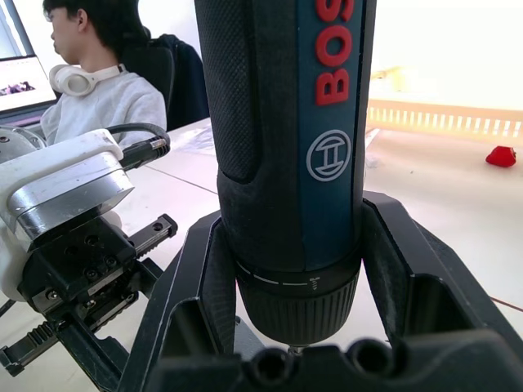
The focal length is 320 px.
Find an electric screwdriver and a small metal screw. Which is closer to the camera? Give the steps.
Electric screwdriver: at (288, 61), depth ≈ 5.8 cm
Small metal screw: at (51, 294), depth ≈ 14.6 cm
Depths: 5.8 < 14.6
Closer: electric screwdriver
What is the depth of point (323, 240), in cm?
7.4
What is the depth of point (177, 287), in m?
0.064
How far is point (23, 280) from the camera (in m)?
0.150
